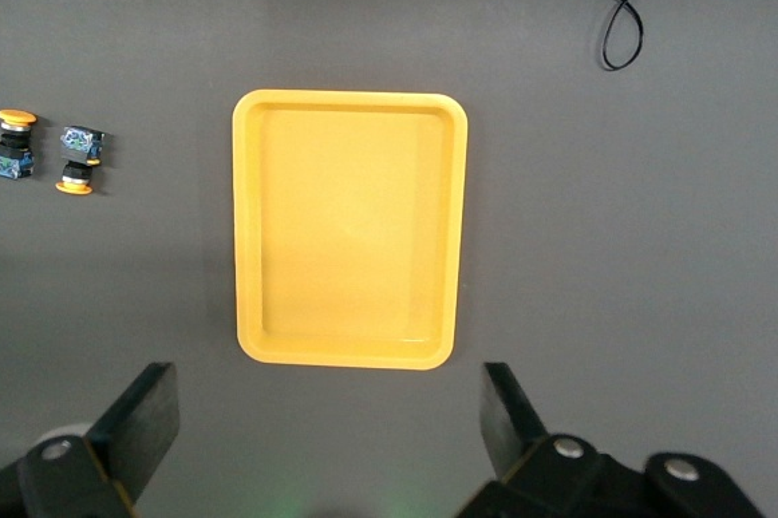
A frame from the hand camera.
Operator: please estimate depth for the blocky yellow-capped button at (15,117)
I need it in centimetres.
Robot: 60.8cm.
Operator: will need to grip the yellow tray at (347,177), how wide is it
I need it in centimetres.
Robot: 26.5cm.
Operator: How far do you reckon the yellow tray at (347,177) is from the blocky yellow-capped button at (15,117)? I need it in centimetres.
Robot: 39.9cm.
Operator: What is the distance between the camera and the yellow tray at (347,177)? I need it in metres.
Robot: 0.624m.
